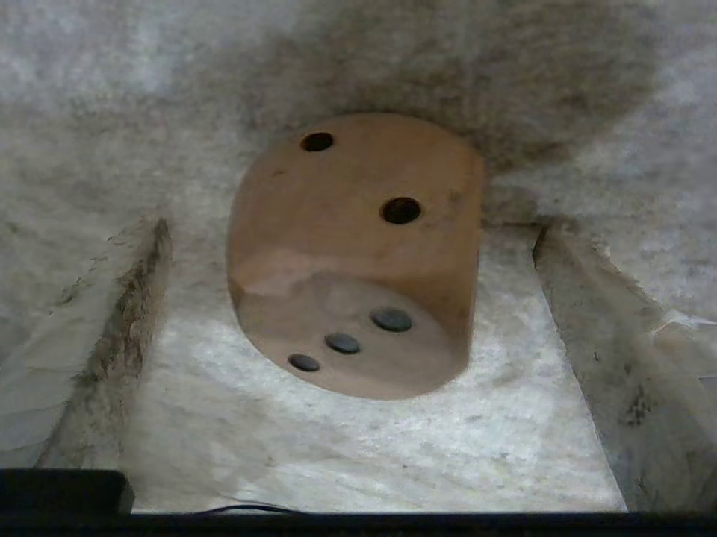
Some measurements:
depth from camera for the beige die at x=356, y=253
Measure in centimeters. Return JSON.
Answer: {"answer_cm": 8.0}
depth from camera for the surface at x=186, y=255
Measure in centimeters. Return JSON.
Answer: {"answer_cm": 16.7}
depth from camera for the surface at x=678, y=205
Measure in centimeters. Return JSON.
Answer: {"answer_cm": 11.6}
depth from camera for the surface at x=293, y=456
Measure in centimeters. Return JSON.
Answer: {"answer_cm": 29.5}
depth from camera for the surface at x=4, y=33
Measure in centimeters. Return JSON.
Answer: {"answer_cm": 11.5}
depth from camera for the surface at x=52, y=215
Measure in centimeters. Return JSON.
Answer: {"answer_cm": 16.7}
